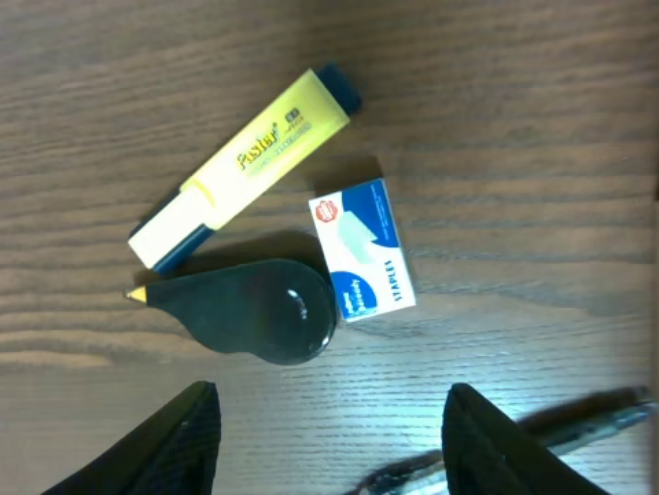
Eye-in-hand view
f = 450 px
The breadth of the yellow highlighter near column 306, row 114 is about 2.4cm.
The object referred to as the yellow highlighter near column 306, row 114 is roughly 11.4cm long.
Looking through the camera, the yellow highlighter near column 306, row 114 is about 17.5cm away.
